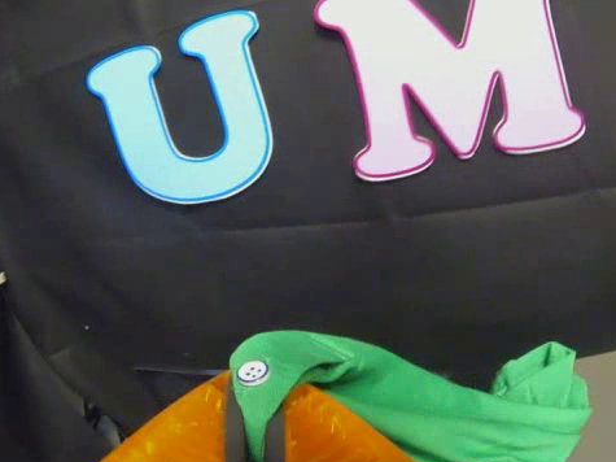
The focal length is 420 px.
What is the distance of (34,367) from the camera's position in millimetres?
959

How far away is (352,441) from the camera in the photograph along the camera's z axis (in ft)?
0.343

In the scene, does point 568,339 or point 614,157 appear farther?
point 568,339

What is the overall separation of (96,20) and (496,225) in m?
0.806

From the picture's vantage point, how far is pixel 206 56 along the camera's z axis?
0.610 meters

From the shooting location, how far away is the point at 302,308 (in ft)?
2.550

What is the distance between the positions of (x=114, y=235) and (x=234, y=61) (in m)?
0.461

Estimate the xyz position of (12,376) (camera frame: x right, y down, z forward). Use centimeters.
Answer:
(-77.2, 48.0, 88.0)

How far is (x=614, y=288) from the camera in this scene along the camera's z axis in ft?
2.103

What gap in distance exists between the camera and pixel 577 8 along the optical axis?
0.458 m

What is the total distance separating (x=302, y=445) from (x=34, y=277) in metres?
1.068

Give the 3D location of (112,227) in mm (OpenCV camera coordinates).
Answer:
(-390, -2, 788)

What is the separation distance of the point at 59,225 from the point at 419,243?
739mm

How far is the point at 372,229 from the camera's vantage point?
0.687 meters

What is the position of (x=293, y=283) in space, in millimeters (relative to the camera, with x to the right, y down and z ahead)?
(-24, 108, 758)

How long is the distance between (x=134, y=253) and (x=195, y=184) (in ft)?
0.757

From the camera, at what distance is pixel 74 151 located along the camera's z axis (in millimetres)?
734

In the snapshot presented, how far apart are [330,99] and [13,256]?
88.8 cm

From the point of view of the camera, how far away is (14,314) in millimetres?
926

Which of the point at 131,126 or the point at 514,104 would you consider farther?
the point at 131,126

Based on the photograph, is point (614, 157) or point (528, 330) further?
point (528, 330)
